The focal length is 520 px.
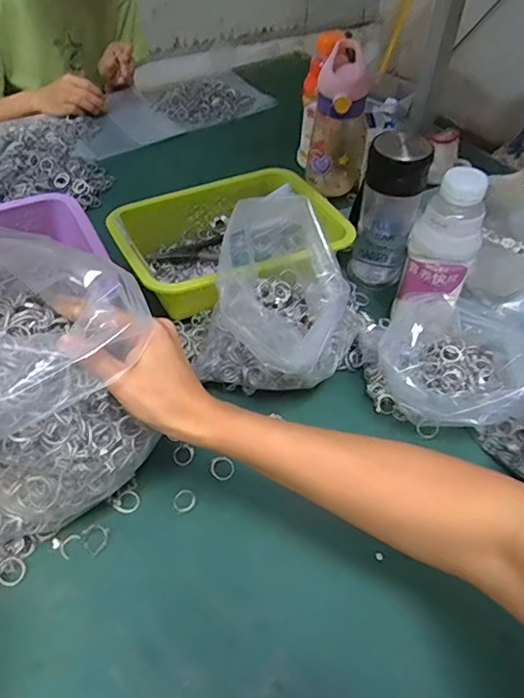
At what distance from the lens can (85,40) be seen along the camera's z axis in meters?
1.105

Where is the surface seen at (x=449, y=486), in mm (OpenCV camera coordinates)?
(115, 84, 326)

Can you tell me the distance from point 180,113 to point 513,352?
0.746 m

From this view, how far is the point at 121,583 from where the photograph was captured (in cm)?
43.0

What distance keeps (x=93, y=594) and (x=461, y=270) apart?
45.7 cm

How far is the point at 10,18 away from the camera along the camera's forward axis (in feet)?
3.109

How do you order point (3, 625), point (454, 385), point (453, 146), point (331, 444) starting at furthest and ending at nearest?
point (453, 146)
point (454, 385)
point (3, 625)
point (331, 444)

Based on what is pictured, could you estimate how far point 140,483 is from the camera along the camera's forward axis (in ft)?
1.605

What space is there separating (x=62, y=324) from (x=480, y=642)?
38.6cm

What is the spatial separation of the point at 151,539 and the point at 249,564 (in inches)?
3.47

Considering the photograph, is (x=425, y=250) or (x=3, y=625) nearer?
(x=3, y=625)

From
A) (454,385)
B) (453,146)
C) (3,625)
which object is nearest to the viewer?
(3,625)

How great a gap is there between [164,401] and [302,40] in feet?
7.020

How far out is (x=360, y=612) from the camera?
415mm

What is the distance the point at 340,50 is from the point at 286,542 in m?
0.670

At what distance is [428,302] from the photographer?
55.4 centimetres

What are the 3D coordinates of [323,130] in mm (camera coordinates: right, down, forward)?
(91, -326, 774)

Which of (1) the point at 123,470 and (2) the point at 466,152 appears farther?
(2) the point at 466,152

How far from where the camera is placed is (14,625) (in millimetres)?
410

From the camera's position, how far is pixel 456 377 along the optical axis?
1.743ft

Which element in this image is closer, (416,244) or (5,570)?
(5,570)

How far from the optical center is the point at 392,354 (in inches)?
21.35

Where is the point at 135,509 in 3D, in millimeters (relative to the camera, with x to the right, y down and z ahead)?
(-115, 145, 472)
